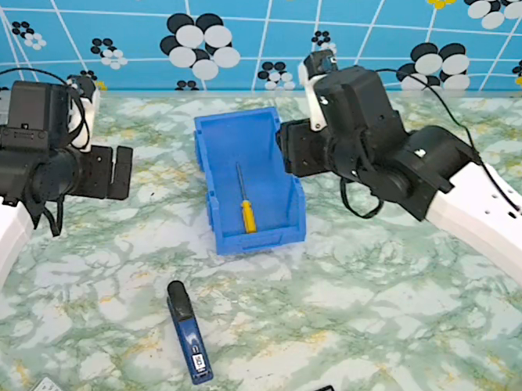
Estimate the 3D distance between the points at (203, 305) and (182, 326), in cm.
7.0
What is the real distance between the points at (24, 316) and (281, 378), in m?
0.418
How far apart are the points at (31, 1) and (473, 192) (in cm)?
88.0
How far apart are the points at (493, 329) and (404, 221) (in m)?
0.223
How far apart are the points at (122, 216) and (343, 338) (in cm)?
43.2
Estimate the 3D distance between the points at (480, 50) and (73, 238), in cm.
88.2
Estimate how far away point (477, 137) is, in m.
1.157
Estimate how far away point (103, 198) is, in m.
0.704
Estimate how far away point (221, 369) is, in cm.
86.6
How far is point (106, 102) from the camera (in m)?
1.232
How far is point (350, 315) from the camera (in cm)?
92.3
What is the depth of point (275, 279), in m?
0.956
